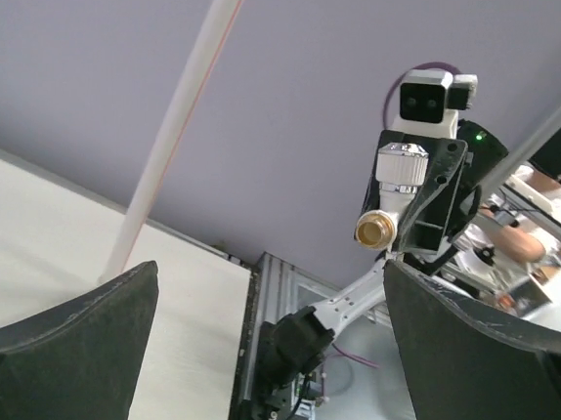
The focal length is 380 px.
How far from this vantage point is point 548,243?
1264 millimetres

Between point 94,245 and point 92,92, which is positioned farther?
point 92,92

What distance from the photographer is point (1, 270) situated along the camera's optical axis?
0.557 meters

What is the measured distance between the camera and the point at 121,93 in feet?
2.451

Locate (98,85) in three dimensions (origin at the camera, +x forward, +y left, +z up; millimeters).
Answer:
(743, 355, 242)

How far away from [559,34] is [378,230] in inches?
24.12

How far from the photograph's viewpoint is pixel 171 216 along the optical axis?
873 millimetres

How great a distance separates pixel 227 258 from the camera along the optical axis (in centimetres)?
85.7

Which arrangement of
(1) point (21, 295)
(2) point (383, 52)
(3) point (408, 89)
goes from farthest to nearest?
(2) point (383, 52) > (1) point (21, 295) > (3) point (408, 89)

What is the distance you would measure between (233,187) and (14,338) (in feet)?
2.483

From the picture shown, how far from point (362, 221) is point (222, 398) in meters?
0.429

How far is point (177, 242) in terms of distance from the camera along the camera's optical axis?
0.789 metres

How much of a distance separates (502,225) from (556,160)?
207 millimetres

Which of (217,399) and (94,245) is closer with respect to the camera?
(217,399)

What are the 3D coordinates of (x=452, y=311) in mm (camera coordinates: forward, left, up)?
(92, -42, -25)

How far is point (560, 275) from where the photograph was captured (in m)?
3.324

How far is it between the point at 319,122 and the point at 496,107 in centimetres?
32.3

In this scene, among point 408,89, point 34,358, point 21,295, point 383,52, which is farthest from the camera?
point 383,52

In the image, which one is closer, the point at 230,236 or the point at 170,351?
the point at 170,351

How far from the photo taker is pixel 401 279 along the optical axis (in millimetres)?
128

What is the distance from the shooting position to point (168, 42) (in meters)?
0.693

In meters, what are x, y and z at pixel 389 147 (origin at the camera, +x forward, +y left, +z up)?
(0.316, -0.089, 0.051)

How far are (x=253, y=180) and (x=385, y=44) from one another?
14.08 inches
